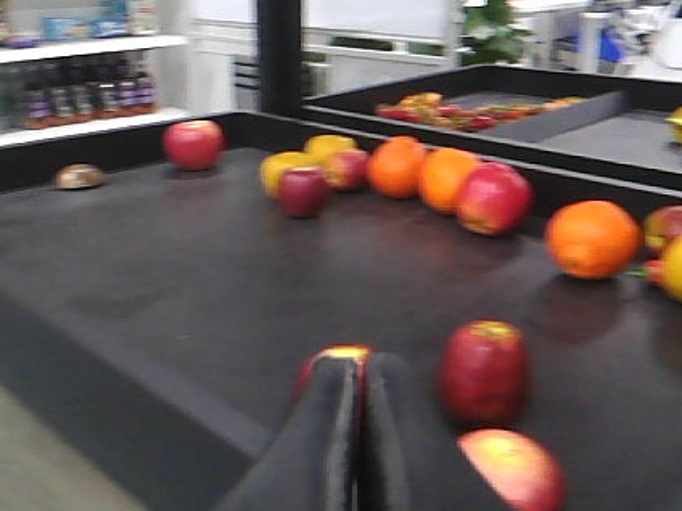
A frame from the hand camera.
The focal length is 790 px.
Q: What's the z-distance of the spot at (610, 492) from the camera?
A) 56.1 cm
B) 18.3 cm
C) 98.1 cm
D) 32.1 cm
A: A
Q: Measure how far the spot at (481, 381) and the spot at (50, 145) are from each other.
A) 48.3 cm
B) 95.8 cm
C) 24.4 cm
D) 12.3 cm
A: B
Q: Need depth of the spot at (603, 195) from the camera.
A) 105.3 cm
B) 65.6 cm
C) 169.0 cm
A: A
Q: What's the distance to the spot at (481, 381) from the camera position?
A) 40.2 cm
B) 60.1 cm
C) 134.2 cm
D) 89.8 cm
A: B
Q: Tell me the distance between the camera and the spot at (348, 506).
A) 5.4 cm
B) 8.3 cm
A: B
Q: What's the depth to the spot at (605, 349)?
A) 118.3 cm
B) 75.5 cm
A: B
Q: Compute the depth of the spot at (50, 145) in camera coordinates.
A) 131.2 cm
B) 332.4 cm
C) 82.4 cm
D) 208.8 cm
A: A
Q: Range to the spot at (396, 233)?
A) 164.1 cm
B) 249.3 cm
C) 108.0 cm
A: C
